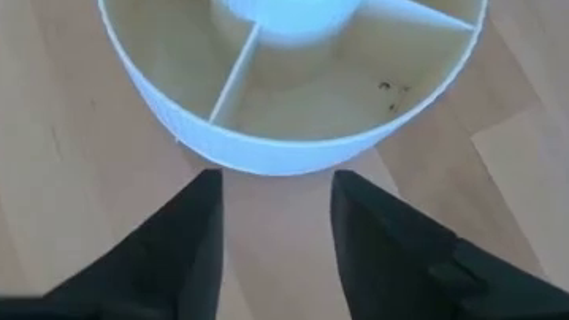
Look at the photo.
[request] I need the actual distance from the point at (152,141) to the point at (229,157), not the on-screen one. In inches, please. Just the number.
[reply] 3.2
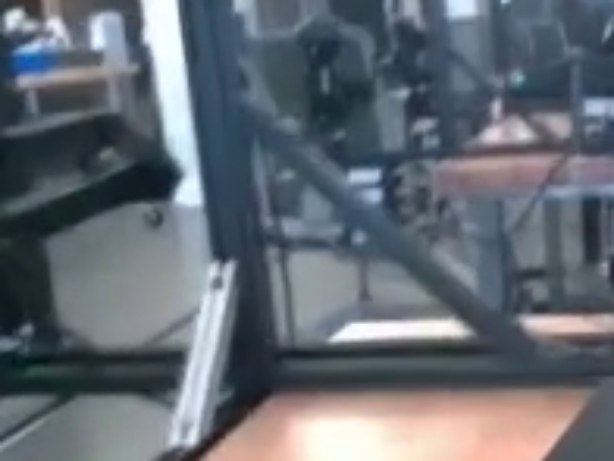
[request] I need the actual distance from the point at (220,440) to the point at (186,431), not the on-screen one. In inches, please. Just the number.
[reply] 1.0
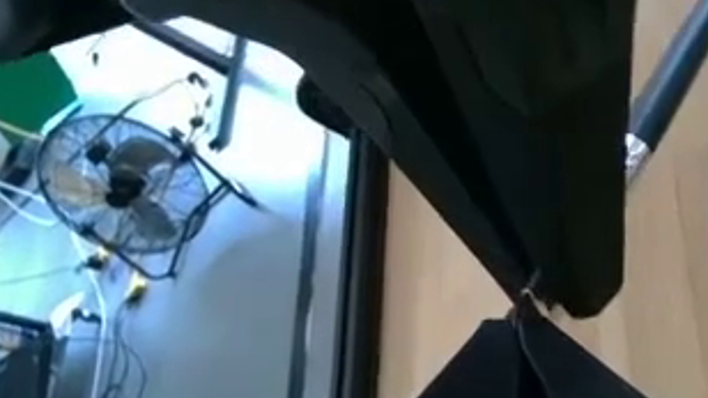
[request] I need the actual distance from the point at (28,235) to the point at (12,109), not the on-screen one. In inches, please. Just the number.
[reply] 26.9
